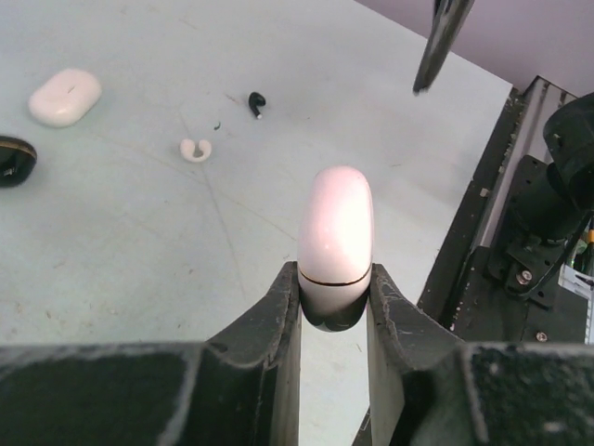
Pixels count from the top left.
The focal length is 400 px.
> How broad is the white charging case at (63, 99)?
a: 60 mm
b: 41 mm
b
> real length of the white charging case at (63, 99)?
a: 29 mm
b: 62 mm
b
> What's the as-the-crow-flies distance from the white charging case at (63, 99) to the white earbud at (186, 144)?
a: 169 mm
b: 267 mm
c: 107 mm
c
